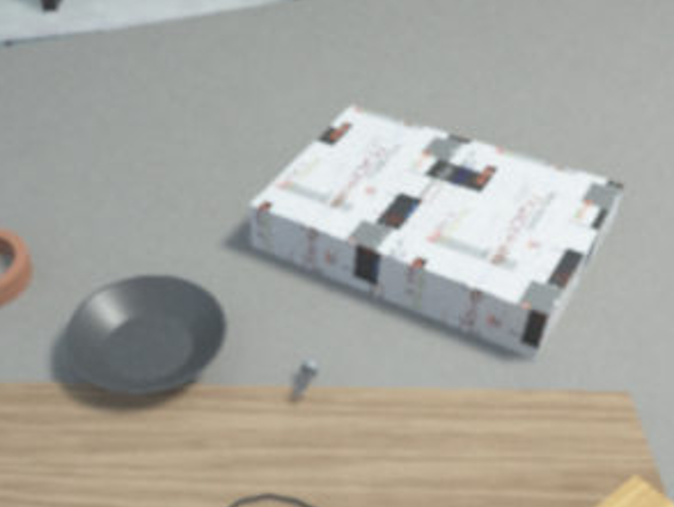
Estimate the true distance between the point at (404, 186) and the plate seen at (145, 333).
28.6 cm.
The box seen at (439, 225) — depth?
77.8 cm.
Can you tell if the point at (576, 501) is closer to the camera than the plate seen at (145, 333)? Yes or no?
Yes.
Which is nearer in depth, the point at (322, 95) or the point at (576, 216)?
The point at (576, 216).
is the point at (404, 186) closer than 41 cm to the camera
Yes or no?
No.
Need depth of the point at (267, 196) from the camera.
80.4 cm.
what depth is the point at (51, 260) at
80.2 cm.
